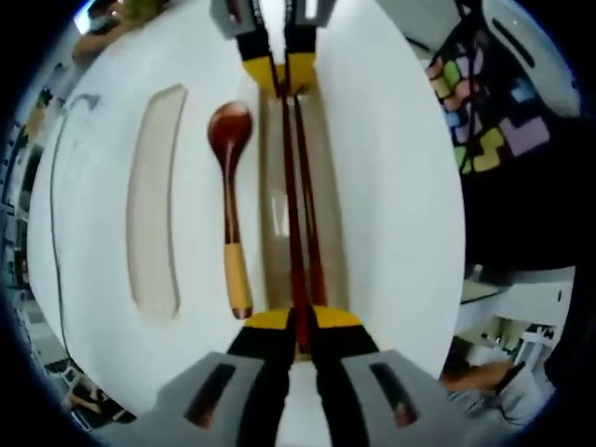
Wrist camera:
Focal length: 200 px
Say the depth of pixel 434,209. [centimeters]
14.5 centimeters

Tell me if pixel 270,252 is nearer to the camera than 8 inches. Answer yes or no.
Yes

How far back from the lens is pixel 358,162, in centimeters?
14.7 centimeters

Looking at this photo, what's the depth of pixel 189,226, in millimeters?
132 millimeters

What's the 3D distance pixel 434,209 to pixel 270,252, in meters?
0.143 meters

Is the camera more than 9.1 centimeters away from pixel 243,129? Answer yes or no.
Yes

